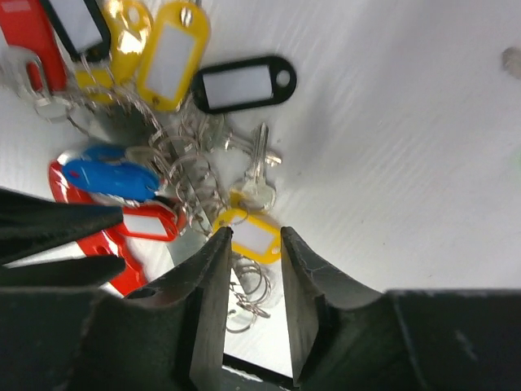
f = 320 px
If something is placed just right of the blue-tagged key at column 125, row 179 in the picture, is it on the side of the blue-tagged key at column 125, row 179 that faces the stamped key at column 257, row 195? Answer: yes
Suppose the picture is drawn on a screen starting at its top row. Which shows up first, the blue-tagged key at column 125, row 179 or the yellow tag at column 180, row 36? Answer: the yellow tag
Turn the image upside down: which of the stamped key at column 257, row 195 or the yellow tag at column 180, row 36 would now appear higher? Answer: the stamped key
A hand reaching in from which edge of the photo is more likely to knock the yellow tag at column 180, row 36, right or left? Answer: left
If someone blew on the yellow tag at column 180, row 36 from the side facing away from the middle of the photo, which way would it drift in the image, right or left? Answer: right
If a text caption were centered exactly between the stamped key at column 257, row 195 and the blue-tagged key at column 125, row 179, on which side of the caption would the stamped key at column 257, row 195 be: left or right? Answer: right
